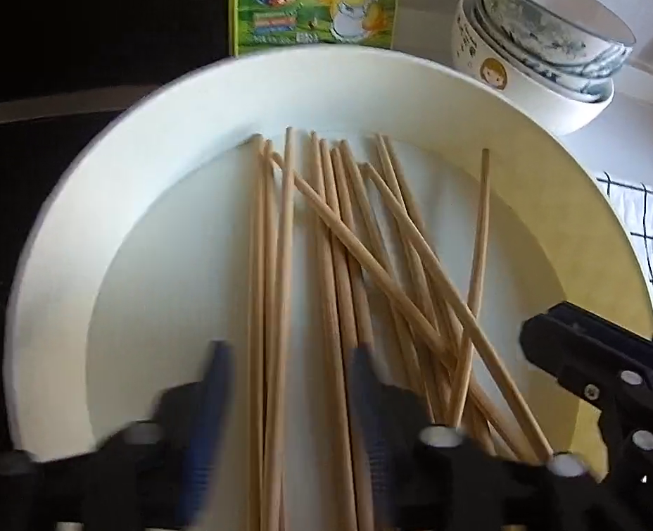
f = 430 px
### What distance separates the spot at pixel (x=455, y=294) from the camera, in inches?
Somewhere near 8.1in.

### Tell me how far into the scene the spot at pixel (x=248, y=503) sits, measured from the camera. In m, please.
0.165m.

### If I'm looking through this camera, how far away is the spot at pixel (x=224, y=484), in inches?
6.6in or so.

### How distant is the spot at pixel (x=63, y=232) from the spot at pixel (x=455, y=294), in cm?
roughly 18.1cm

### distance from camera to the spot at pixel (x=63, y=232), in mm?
Approximately 153mm.

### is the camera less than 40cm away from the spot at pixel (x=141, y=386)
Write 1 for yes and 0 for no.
1

